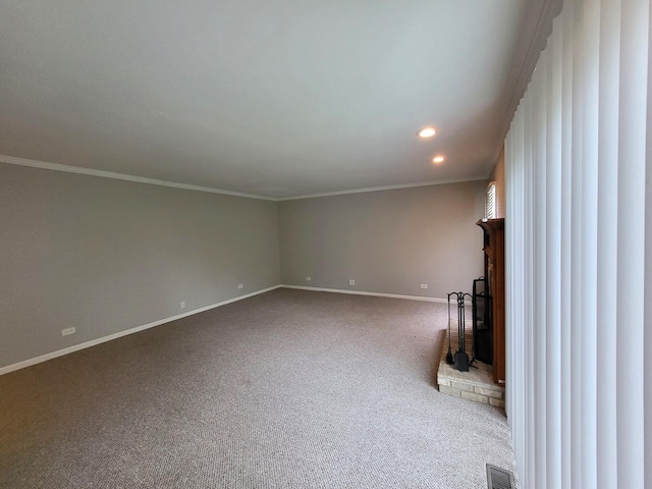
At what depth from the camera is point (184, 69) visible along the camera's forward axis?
1.48 m

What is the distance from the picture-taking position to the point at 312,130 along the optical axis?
94.9 inches

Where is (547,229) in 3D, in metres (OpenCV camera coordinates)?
(0.90, -0.06, 1.04)

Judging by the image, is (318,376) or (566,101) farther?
(318,376)

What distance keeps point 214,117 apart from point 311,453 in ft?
8.59

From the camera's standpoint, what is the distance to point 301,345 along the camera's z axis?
3.46m

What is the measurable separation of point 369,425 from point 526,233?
1779mm

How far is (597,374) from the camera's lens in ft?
2.20

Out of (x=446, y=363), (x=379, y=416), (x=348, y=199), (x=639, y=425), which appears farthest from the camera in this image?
(x=348, y=199)

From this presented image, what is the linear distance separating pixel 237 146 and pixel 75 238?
9.01 ft

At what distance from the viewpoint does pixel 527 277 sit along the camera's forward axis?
136 centimetres

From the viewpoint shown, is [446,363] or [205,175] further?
[205,175]

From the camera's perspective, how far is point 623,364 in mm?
561

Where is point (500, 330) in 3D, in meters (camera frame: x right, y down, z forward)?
(1.49, 0.73, 2.19)

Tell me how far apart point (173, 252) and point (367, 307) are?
3790mm

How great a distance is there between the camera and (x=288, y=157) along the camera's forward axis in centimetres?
324

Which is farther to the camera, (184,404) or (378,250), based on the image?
(378,250)

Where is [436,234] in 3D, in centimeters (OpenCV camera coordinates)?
(228, -20, 531)

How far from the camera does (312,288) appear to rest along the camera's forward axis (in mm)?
6789

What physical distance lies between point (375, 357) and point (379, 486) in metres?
1.59

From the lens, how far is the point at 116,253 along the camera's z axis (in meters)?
3.91

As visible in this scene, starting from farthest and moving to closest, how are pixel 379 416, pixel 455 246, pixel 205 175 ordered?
pixel 455 246
pixel 205 175
pixel 379 416

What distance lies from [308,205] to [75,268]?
4550 mm
